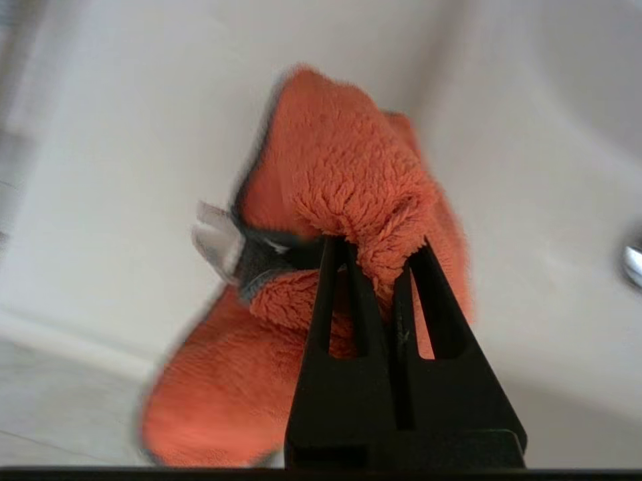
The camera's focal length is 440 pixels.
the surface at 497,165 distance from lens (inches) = 15
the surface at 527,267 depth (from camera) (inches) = 15
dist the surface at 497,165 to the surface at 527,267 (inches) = 4
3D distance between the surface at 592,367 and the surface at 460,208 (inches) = 8
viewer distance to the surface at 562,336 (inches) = 16
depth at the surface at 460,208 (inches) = 15
